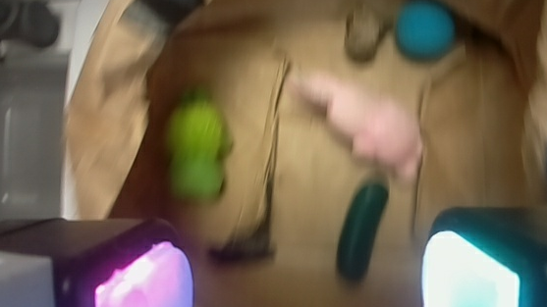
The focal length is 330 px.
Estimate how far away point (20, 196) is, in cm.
28.7
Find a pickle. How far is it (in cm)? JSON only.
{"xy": [360, 230], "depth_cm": 21.6}
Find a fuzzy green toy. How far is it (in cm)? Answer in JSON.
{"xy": [195, 148], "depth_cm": 21.7}
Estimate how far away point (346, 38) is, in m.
0.231
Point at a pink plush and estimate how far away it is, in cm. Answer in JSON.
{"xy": [364, 126], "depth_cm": 20.4}
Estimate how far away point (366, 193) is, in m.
0.218
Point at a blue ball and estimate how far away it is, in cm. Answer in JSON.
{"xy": [424, 30], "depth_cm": 21.6}
